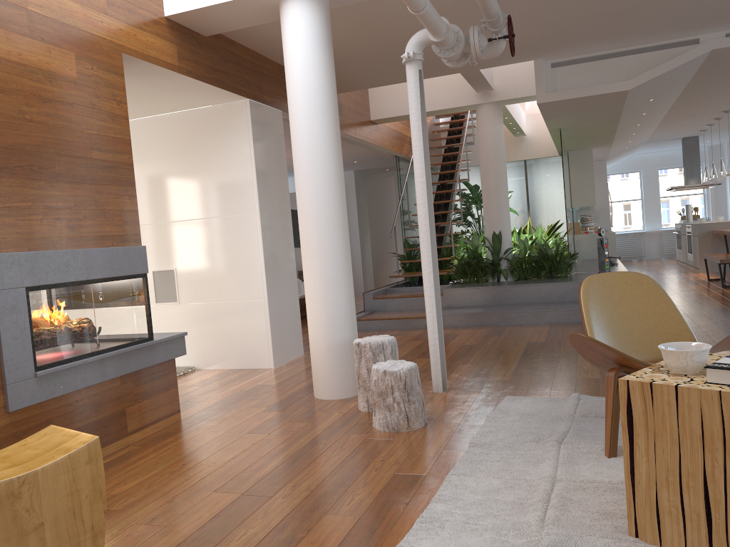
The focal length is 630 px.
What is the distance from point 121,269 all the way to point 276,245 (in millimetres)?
2007

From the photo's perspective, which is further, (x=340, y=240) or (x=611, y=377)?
(x=340, y=240)

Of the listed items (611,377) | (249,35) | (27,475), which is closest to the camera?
(27,475)

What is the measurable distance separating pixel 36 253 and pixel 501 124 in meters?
6.00

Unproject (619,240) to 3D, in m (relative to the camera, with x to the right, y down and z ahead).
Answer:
(6.25, -0.81, 15.54)

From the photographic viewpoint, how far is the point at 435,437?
3168mm

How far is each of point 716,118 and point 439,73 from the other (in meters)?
6.13

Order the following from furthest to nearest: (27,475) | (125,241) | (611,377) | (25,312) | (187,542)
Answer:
(125,241) > (25,312) > (611,377) > (187,542) > (27,475)

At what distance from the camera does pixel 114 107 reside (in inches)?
147

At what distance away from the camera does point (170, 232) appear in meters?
5.62

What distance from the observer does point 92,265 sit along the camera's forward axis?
3.46m

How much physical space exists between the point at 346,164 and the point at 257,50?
542 cm

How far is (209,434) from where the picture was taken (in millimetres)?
3572

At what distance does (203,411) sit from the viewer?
13.5 feet

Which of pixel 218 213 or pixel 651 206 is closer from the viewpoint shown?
pixel 218 213

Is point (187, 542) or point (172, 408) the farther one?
point (172, 408)

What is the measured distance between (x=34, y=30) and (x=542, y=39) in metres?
4.26

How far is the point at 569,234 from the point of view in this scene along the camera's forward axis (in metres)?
9.08

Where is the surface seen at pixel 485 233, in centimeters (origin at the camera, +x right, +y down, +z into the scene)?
(152, -51, 796)

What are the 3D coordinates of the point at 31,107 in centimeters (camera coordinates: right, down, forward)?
(-167, -83, 317)

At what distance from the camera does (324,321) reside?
4.10m

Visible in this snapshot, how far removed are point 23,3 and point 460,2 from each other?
2.91 meters

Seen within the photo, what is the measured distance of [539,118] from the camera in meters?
11.6
